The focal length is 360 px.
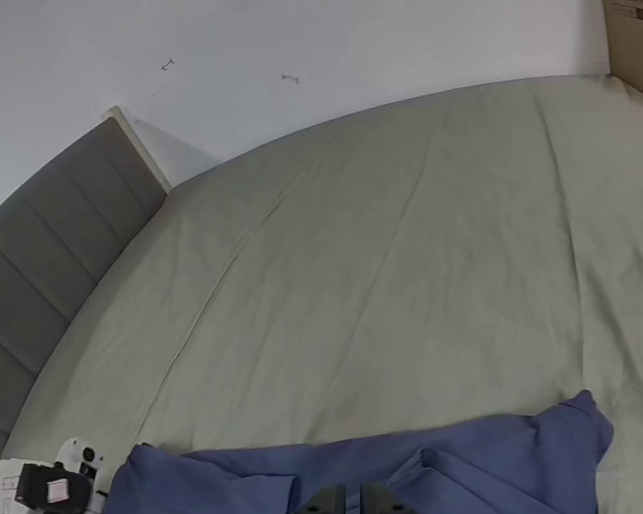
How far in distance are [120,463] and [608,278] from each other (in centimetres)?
59.5

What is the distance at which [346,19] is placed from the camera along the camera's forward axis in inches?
34.97

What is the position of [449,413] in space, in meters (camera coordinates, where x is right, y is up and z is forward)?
(0.104, -0.123, 0.260)

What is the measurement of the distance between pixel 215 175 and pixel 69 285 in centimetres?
54.1

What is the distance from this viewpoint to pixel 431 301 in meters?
0.363

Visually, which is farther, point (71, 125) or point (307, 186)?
point (71, 125)

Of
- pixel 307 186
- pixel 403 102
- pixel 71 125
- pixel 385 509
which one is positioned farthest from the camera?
pixel 71 125

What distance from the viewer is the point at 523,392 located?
24.6cm

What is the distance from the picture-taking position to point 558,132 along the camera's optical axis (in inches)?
21.73

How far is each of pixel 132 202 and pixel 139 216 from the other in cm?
5.2

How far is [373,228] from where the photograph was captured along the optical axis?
20.04 inches

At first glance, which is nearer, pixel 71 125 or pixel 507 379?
pixel 507 379

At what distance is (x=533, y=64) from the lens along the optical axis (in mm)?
843

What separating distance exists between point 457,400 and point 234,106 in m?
1.098

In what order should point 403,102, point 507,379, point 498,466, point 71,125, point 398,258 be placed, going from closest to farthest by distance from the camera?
point 498,466, point 507,379, point 398,258, point 403,102, point 71,125

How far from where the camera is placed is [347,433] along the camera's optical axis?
11.15 inches

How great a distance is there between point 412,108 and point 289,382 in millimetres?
789

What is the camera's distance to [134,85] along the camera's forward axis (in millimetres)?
1074

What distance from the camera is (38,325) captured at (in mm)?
712

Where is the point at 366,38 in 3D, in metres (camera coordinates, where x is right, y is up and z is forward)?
(0.109, 0.617, 0.914)

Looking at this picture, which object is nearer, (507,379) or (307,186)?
(507,379)

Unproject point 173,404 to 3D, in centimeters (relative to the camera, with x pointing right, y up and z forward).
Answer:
(-18.5, -17.2, 39.6)

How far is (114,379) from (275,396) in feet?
1.070
